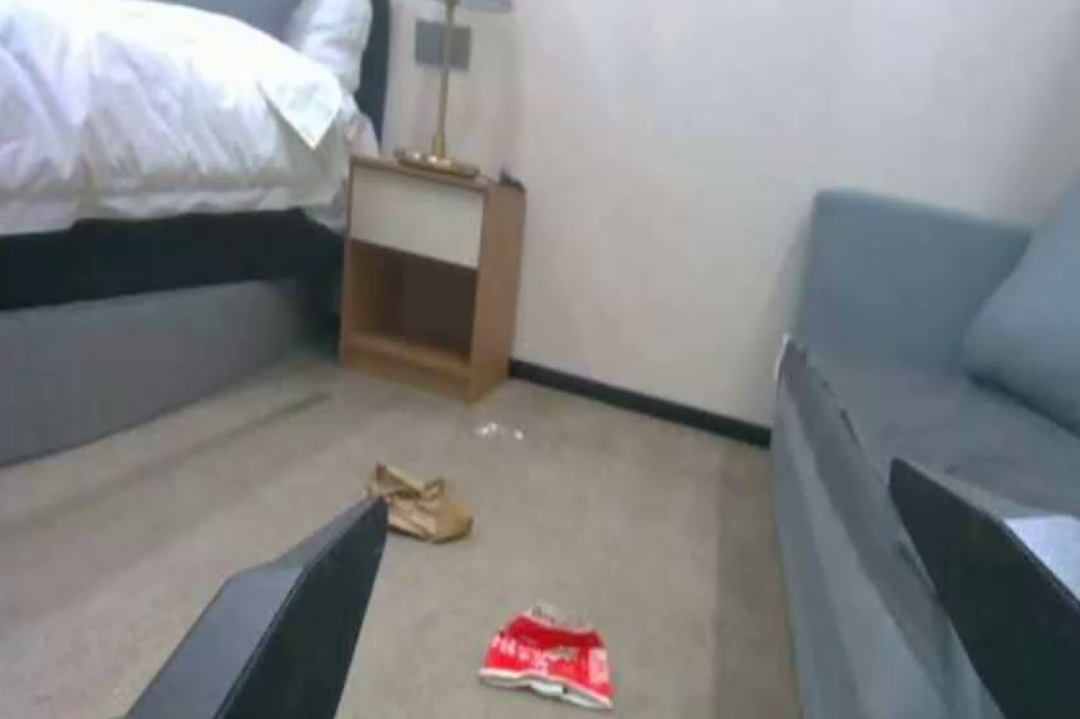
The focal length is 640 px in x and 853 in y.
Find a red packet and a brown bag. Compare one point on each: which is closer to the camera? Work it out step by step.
Red packet: at (550, 654), depth: about 82.0 cm
Brown bag: at (425, 512), depth: about 105.9 cm
Depths: 82.0 < 105.9
Answer: red packet
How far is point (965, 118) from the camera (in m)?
1.634
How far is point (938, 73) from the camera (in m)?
1.628
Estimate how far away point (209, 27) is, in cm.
136.7
